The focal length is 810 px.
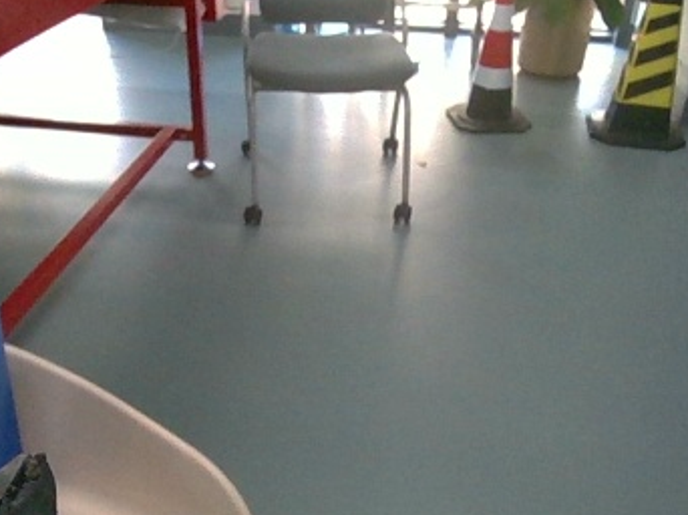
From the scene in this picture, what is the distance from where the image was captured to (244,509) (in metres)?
0.242

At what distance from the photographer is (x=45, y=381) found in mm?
261

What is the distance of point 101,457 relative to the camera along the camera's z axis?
0.847 ft

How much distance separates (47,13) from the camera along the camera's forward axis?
156.2cm

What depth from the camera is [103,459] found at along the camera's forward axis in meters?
0.258

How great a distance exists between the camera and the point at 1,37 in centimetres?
140.4

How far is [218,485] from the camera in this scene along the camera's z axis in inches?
9.60

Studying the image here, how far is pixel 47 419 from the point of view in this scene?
262 millimetres

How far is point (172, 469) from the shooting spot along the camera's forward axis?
249mm
